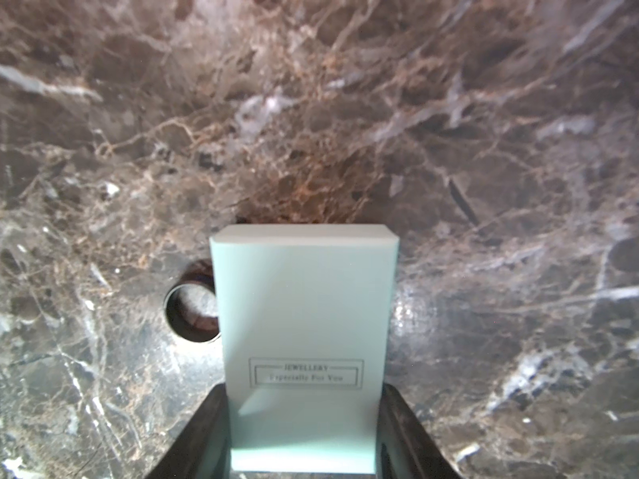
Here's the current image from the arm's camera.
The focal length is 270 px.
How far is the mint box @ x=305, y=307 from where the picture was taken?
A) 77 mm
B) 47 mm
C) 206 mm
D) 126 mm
A
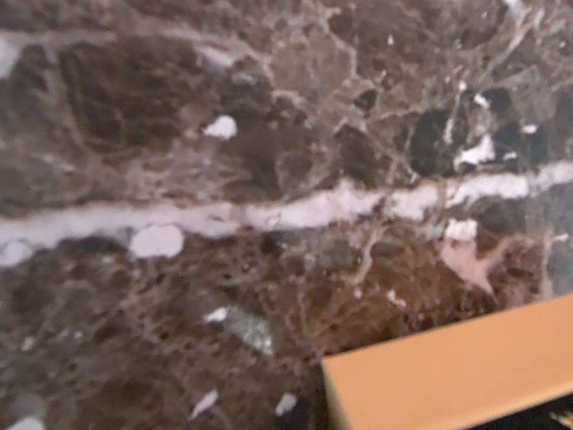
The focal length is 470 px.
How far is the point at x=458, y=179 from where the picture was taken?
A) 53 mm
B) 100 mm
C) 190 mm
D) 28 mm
B
